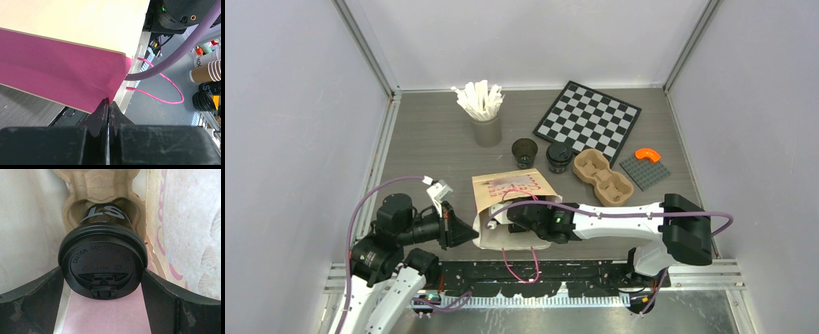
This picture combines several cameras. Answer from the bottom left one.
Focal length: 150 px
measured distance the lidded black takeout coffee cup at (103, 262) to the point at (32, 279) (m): 0.129
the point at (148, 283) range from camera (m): 0.124
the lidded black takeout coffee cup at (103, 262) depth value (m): 0.134
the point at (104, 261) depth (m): 0.134
